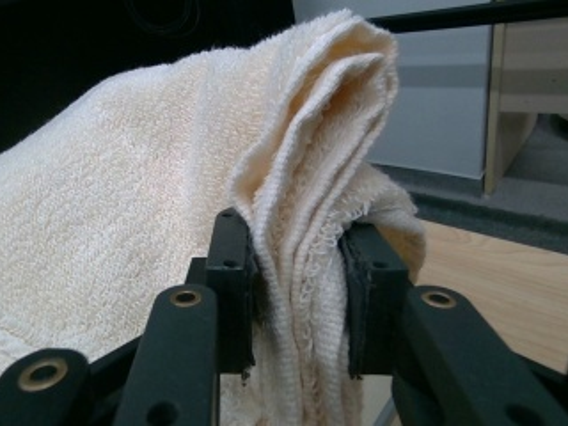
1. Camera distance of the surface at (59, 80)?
1022 millimetres
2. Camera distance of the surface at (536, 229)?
1268 millimetres
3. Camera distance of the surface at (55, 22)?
976 millimetres
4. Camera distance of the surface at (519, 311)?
374 millimetres
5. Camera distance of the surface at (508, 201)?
1398 millimetres
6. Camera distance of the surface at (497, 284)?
404 millimetres
